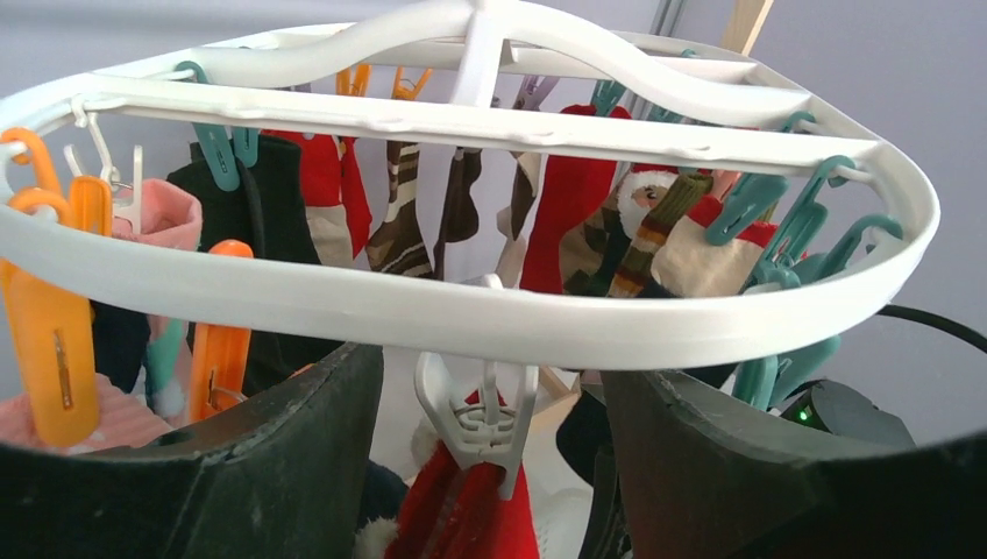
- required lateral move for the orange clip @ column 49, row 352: Left
